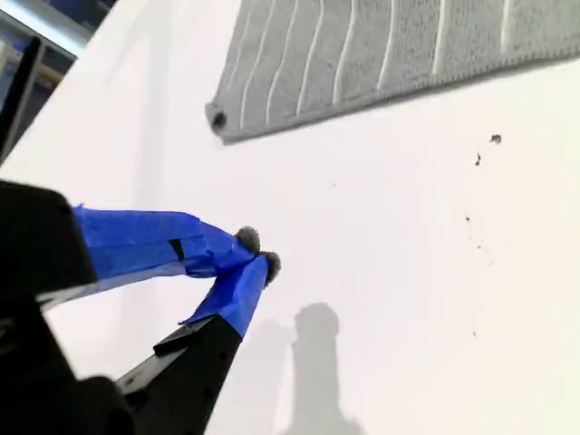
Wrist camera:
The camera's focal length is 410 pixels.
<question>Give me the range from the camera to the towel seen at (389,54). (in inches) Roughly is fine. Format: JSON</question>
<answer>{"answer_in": 7}</answer>
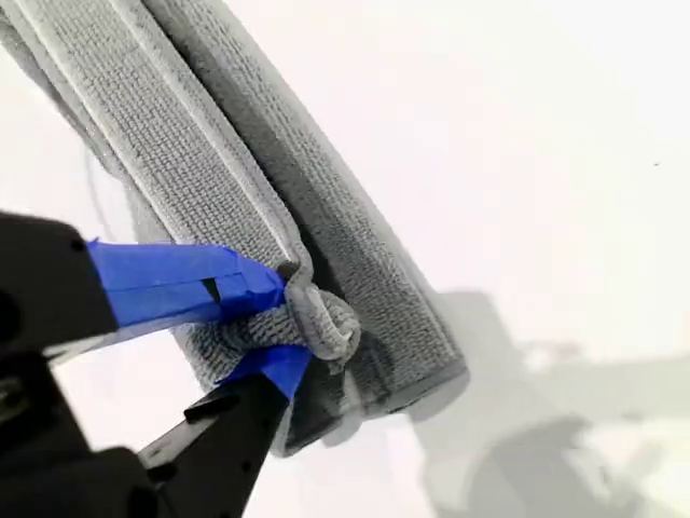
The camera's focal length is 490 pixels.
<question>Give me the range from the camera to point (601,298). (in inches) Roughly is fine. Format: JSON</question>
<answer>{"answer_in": 5}</answer>
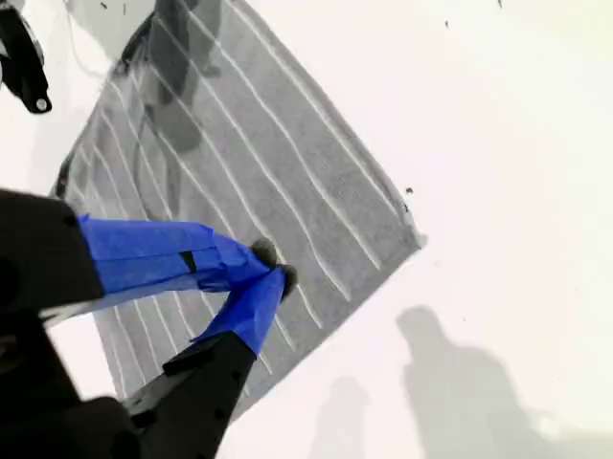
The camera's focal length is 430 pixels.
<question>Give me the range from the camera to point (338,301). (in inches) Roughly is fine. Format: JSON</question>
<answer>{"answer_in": 8}</answer>
